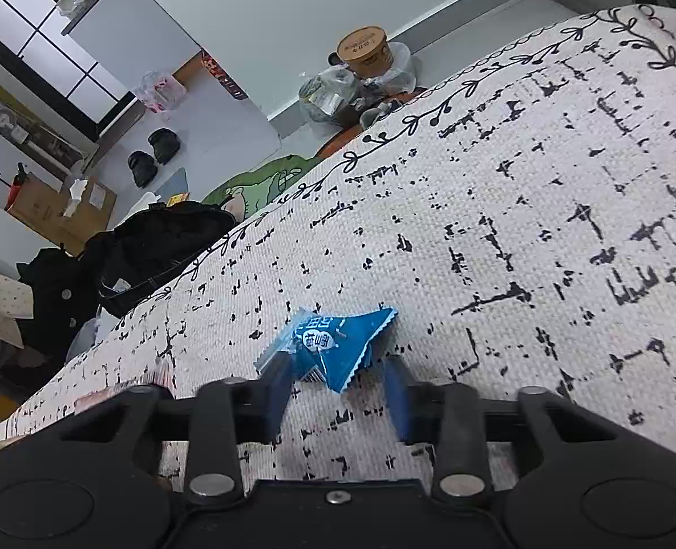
Depth estimate for pixel column 585, row 116, please. Give it in inches.

The z-distance from the camera to pixel column 585, row 116 is 6.7 inches.

What's the z-distance of pixel column 618, row 387 from the camera, in inches?

The distance from the camera to pixel column 618, row 387 is 4.8 inches.

Estimate how far from the lens pixel column 436, row 0 is. Give it in inches.

The distance between the lens and pixel column 436, row 0 is 40.5 inches.

Report the depth value at pixel column 247, row 12. Give it in inches.

The camera sees pixel column 247, row 12 at a depth of 38.7 inches.

What's the camera depth reading for pixel column 567, row 305, in inches?

Pixel column 567, row 305 lies at roughly 5.9 inches from the camera.

How far does pixel column 15, row 39 sit from pixel column 585, row 116, in inches?

Pixel column 585, row 116 and pixel column 15, row 39 sit about 132.5 inches from each other.

quick q: pixel column 15, row 39 under 30 inches from the cam? Write 1 for yes and 0 for no.

0

